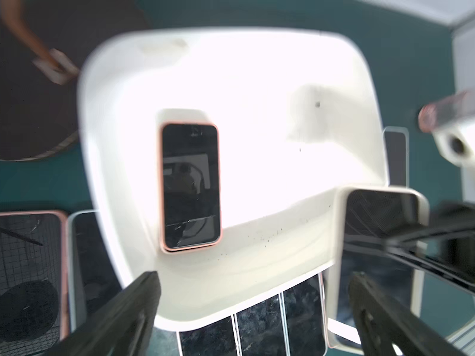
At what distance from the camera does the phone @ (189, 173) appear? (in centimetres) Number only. 24.8
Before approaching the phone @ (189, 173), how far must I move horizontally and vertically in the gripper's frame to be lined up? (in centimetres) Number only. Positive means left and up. [8.1, -2.6]
